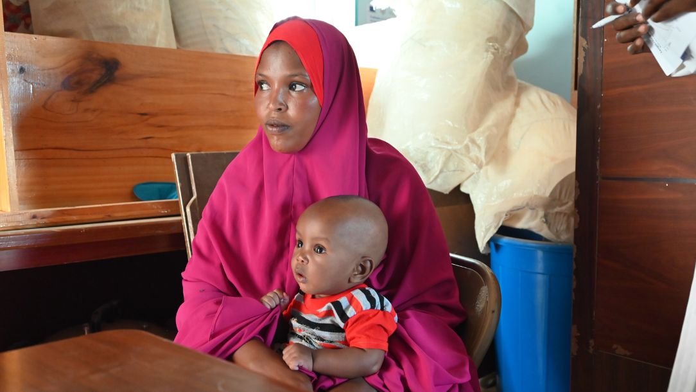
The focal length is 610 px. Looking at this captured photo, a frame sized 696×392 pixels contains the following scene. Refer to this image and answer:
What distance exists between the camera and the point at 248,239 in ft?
4.49

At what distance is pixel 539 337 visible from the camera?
2.02 m

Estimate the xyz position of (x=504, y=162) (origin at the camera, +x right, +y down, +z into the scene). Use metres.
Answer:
(0.55, -0.12, 2.14)

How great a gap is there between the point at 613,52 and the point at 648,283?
591 mm

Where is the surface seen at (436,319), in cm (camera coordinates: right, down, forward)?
(18, 25, 123)

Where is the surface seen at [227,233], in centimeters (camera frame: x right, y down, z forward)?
(-28, 9, 140)

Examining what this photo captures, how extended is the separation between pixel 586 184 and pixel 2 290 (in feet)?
7.35

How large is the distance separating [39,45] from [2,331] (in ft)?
4.20

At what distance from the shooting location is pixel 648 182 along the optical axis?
152 cm

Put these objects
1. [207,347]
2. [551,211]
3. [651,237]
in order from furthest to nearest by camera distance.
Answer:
[551,211], [651,237], [207,347]

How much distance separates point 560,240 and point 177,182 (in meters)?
1.25

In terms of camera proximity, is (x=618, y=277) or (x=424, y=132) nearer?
(x=618, y=277)

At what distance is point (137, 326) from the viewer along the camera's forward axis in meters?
2.44

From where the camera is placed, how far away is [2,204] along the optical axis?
1.80 meters

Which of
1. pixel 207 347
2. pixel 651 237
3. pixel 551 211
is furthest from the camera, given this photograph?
pixel 551 211

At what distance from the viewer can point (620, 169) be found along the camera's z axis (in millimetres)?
1576

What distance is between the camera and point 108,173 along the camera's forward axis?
78.9 inches

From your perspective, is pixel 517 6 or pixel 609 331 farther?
pixel 517 6

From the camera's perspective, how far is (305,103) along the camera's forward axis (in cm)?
130

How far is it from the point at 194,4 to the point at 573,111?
1551 millimetres

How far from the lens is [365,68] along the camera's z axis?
8.70 feet

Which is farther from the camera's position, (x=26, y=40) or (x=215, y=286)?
(x=26, y=40)

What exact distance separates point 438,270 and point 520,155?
3.16 ft
